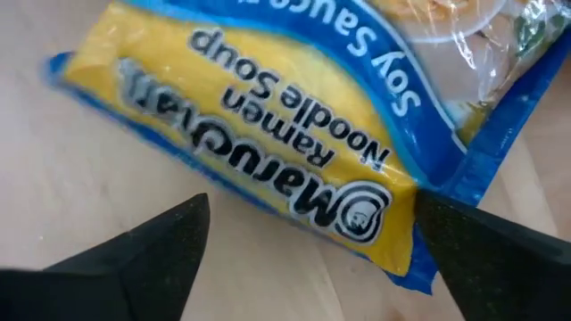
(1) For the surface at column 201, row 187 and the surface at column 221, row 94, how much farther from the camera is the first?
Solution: About 30 millimeters
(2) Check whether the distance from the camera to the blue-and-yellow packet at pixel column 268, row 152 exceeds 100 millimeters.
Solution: No
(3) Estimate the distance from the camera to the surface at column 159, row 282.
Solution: About 73 millimeters
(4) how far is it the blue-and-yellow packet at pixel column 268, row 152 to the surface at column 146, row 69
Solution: About 42 millimeters
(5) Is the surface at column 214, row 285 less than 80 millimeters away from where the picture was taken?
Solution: No
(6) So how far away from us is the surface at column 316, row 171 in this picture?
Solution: About 89 millimeters
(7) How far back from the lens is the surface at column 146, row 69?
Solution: About 82 millimeters
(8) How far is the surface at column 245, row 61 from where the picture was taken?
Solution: About 84 millimeters
